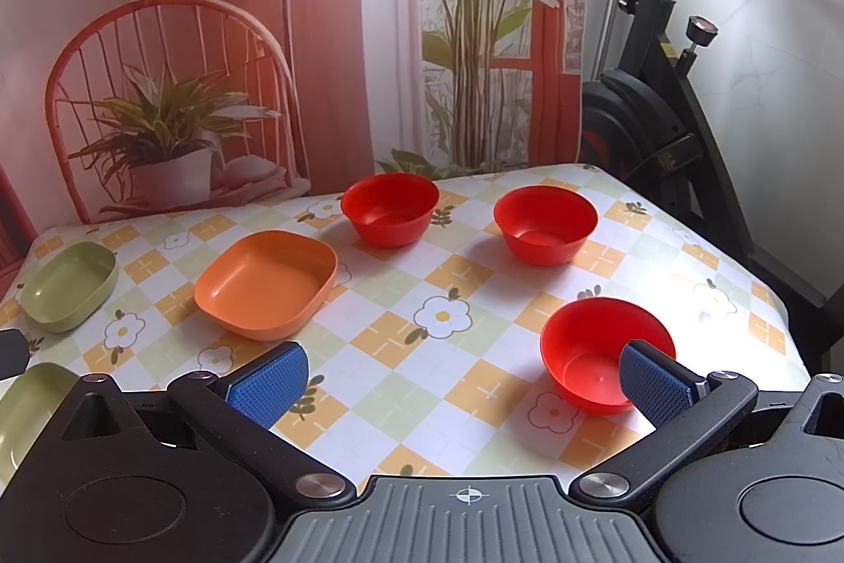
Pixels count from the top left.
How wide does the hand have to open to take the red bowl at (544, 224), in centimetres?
Around 11.5 cm
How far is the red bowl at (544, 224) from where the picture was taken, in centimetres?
Around 60.0 cm
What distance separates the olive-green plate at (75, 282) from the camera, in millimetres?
Around 502 mm
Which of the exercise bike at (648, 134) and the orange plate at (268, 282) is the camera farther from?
The exercise bike
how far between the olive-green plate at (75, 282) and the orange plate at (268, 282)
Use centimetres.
Around 31.1 cm
